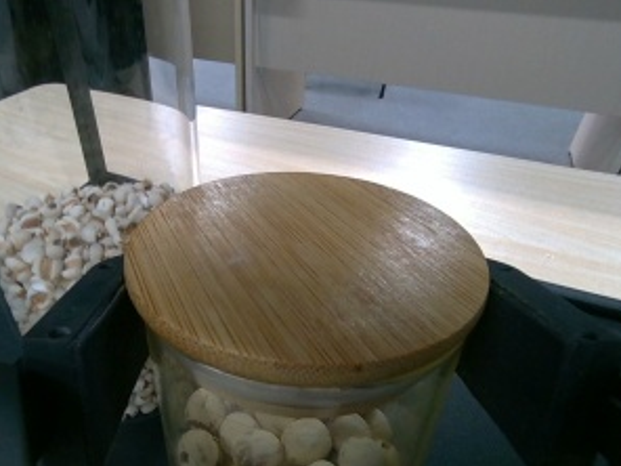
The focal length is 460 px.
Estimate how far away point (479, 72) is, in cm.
155.4
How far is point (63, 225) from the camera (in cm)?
12.2
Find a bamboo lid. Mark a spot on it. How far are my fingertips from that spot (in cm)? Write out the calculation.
Where the fingertips would meet: at (293, 276), depth: about 11.2 cm
Bamboo lid: at (305, 276), depth: about 8.0 cm
Ahead = object depth - fingertip depth = 8.0 - 11.2 = -3.2 cm
Right of the fingertips: about -0.1 cm
Down from the fingertips: about -0.2 cm
Straight-line distance = sqrt(ahead^2 + right^2 + down^2) = sqrt((-3.2)^2 + (-0.1)^2 + (-0.2)^2) = 3.2 cm
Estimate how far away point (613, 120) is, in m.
1.502
